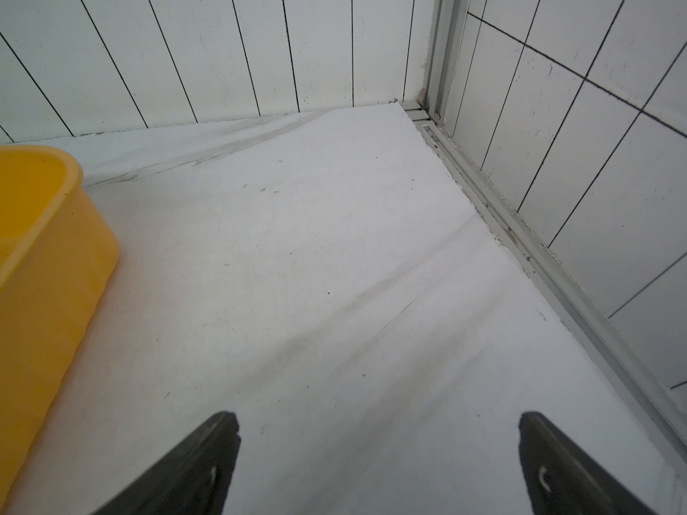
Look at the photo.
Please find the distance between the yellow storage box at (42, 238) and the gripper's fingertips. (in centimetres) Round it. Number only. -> 19
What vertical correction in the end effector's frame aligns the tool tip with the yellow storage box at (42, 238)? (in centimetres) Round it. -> 3 up
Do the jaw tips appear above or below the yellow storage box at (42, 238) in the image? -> below
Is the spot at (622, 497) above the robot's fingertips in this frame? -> no
